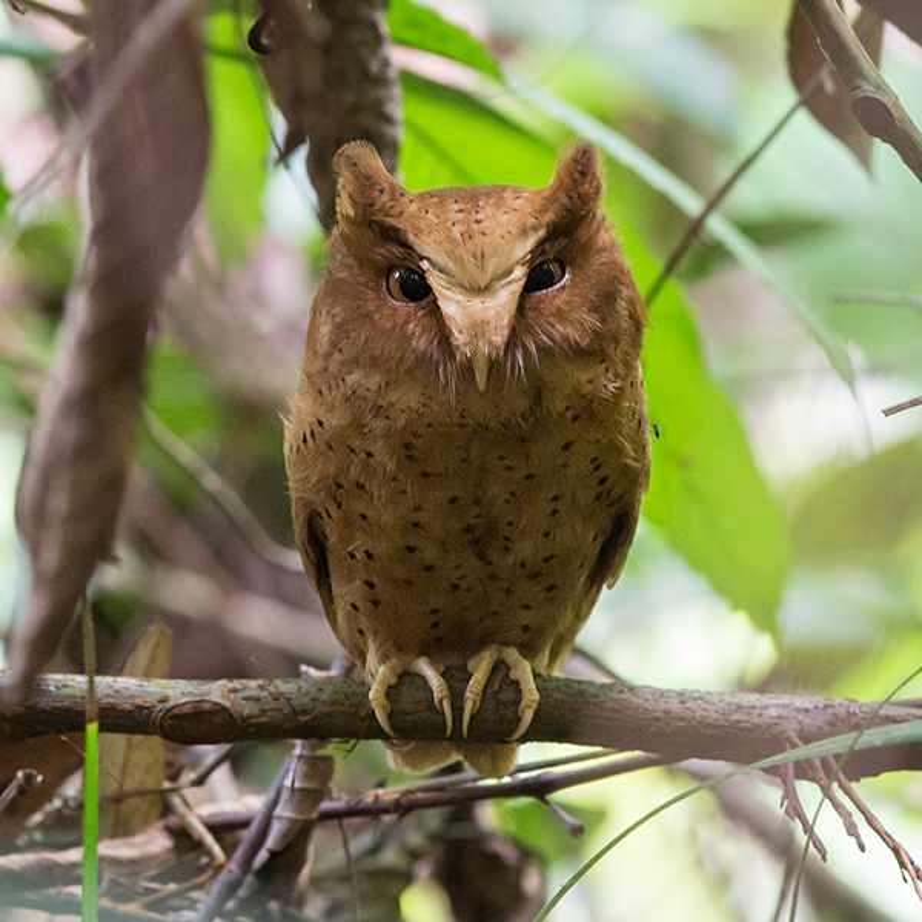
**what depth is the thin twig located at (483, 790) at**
Around 442 millimetres.

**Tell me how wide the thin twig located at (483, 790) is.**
About 5 millimetres.

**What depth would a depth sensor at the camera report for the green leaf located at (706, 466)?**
Looks like 469 millimetres.

